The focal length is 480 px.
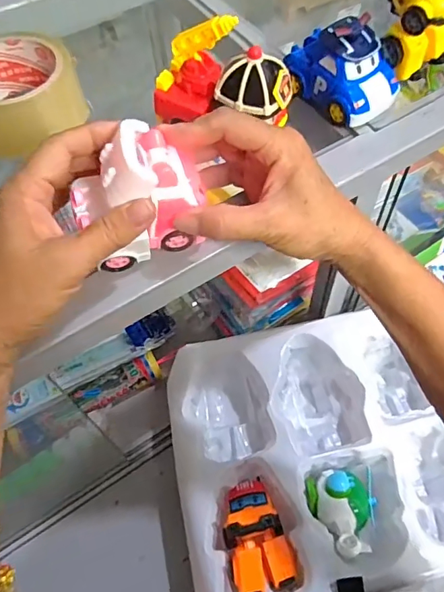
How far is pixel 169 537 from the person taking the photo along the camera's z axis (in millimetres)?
574

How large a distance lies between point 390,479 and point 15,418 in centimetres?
44.3

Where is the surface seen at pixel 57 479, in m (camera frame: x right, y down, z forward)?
(-0.183, 0.205, 0.555)

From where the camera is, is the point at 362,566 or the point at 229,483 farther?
the point at 229,483

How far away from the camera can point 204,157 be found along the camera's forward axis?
33.3cm

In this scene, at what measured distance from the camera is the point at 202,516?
0.512 m

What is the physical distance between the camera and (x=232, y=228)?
0.937 feet

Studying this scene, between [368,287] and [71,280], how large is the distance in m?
0.190

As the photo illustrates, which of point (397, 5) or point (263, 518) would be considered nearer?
point (397, 5)

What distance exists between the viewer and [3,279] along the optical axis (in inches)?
10.00

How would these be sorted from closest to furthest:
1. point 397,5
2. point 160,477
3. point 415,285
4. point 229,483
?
point 415,285, point 397,5, point 229,483, point 160,477

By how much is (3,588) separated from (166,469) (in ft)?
0.671

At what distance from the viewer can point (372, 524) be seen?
511 millimetres

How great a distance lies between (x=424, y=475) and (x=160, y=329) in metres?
0.381

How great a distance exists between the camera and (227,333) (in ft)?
2.202

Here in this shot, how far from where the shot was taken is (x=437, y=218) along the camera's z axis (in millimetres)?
679

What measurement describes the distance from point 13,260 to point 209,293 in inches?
15.42

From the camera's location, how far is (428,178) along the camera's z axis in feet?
2.487

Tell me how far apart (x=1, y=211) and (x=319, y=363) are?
0.448m

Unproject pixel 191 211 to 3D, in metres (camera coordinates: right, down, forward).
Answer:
(-0.018, -0.051, 0.286)

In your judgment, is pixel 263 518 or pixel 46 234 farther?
pixel 263 518

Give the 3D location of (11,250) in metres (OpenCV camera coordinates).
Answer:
(-0.109, -0.024, 0.255)

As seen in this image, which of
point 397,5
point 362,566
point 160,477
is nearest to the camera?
point 397,5
